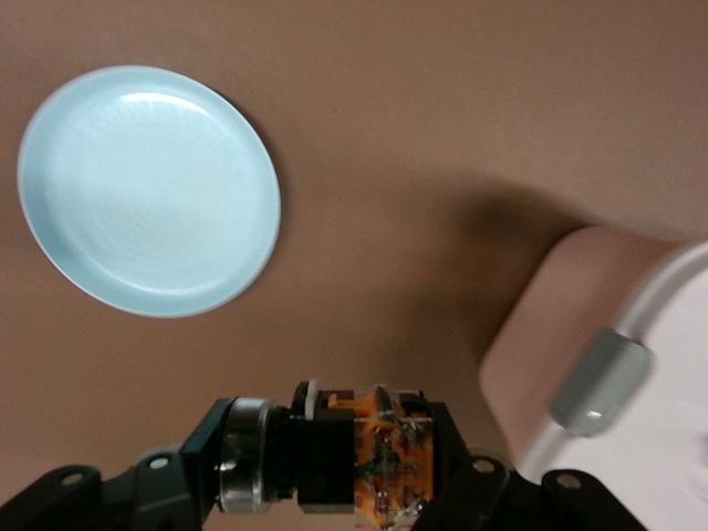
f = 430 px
Query: Check whether the width of the plate is under 70 mm.
Result: No.
Query: How far back from the lens is the plate? [mm]
Result: 324 mm.
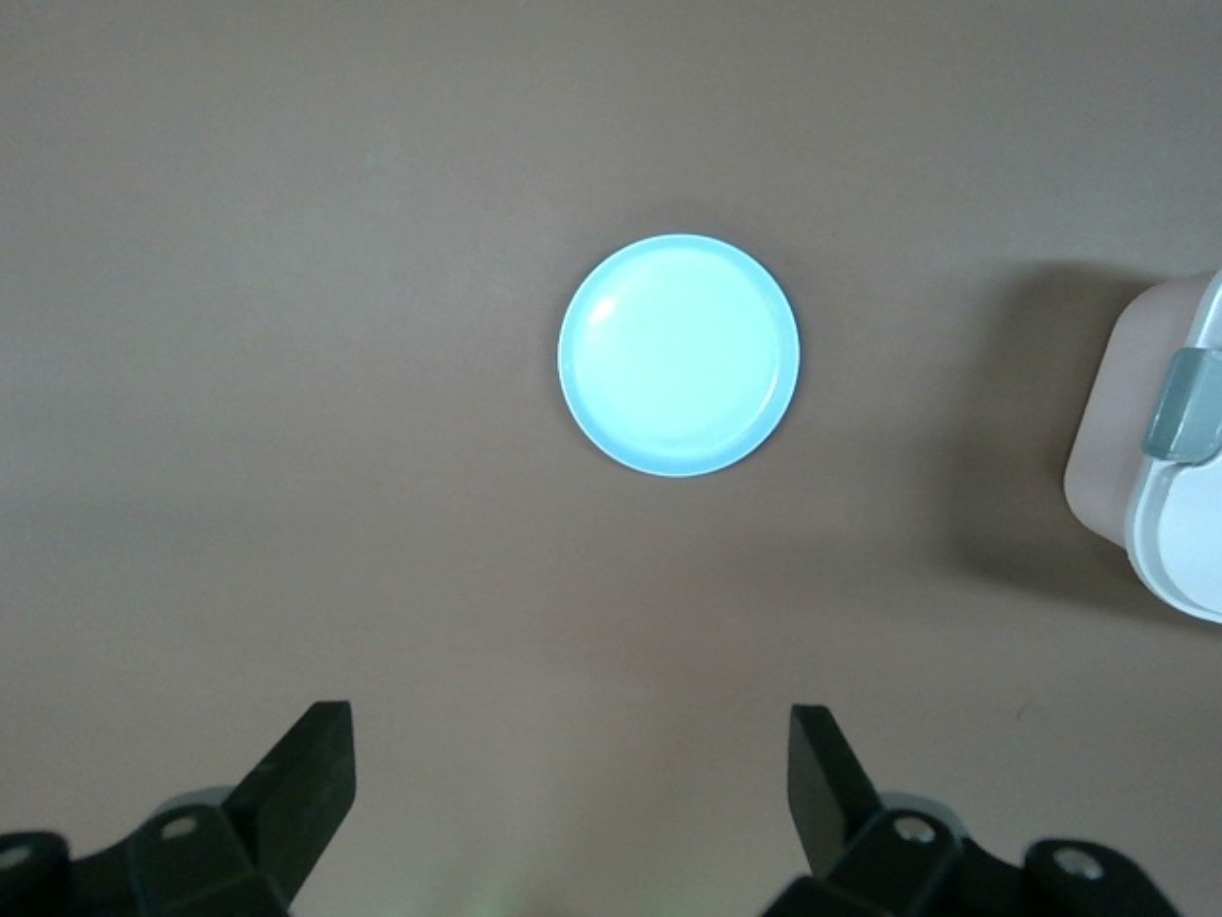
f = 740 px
Query: Check whether the width of the blue plate is under 300 mm.
Result: Yes.
Query: How far back from the lens is the blue plate? [mm]
Result: 582 mm.
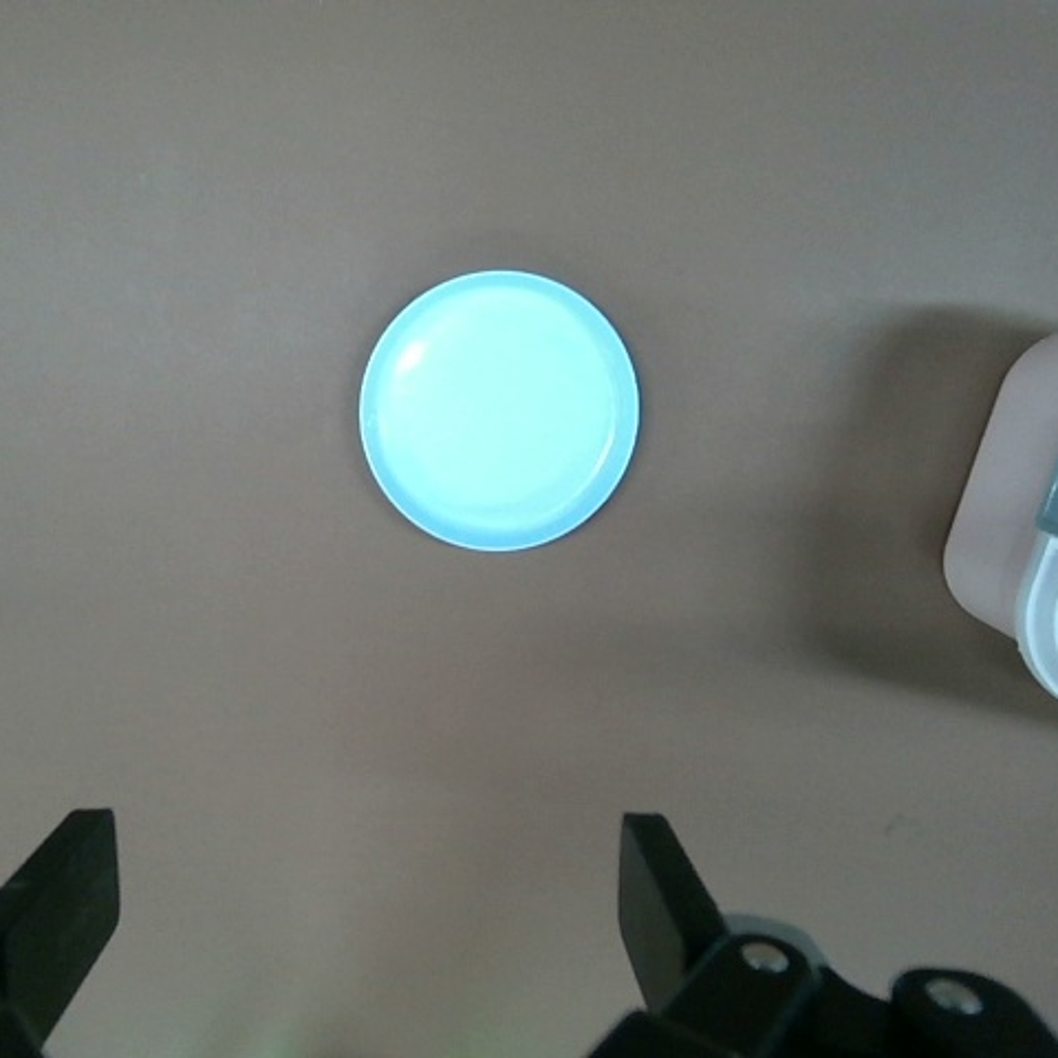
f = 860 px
Query: How far back from the lens is the blue plate? [mm]
Result: 581 mm.
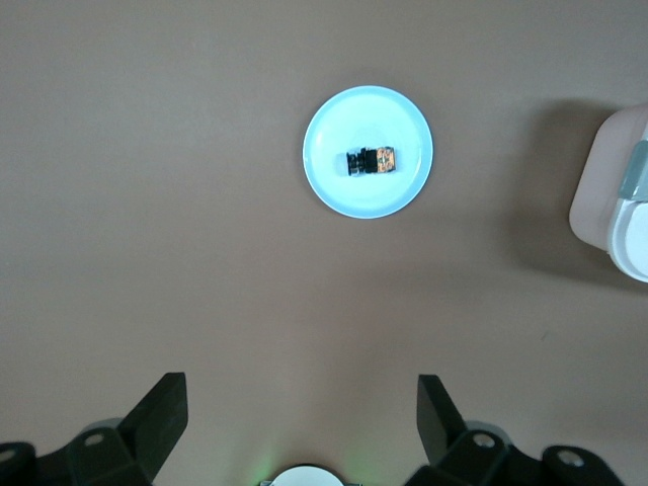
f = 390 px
Query: How far back from the lens is the blue plate? [mm]
Result: 562 mm.
